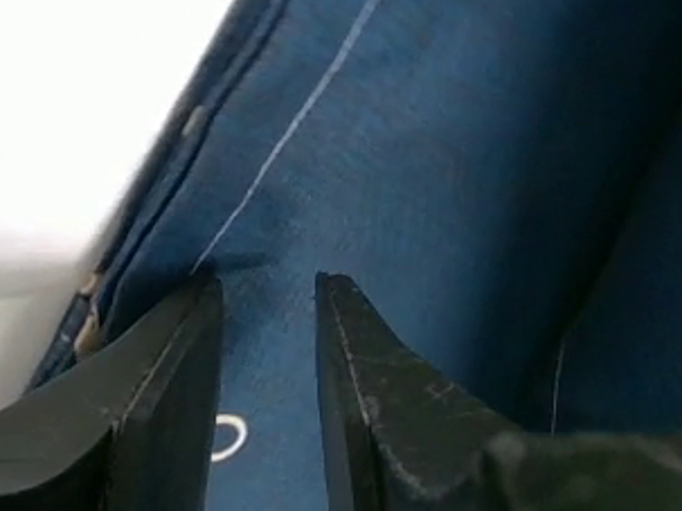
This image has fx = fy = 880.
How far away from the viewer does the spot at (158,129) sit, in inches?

approximately 4.7 inches

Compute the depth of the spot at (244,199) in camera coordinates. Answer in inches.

approximately 5.2 inches

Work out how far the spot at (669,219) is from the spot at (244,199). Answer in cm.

approximately 9.8 centimeters

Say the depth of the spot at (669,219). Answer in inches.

approximately 7.3 inches

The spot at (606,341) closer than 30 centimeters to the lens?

yes

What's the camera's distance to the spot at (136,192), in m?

approximately 0.122 meters

